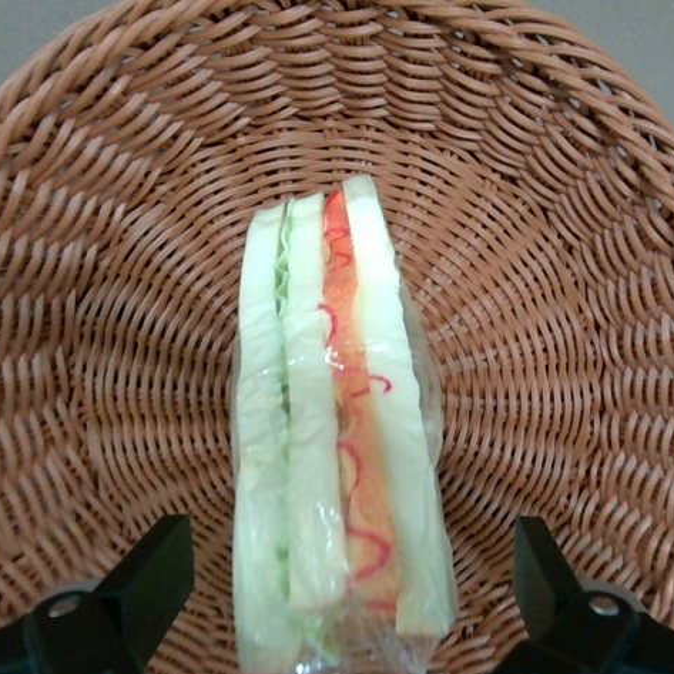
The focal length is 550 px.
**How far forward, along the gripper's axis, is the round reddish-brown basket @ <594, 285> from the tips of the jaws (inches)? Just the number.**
2.8

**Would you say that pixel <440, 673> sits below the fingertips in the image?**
yes

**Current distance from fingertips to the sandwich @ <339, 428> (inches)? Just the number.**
1.8

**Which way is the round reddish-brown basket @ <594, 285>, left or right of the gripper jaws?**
right

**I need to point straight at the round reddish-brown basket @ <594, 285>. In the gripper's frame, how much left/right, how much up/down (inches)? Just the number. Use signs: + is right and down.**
3.6, -2.6

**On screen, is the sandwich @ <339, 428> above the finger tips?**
yes

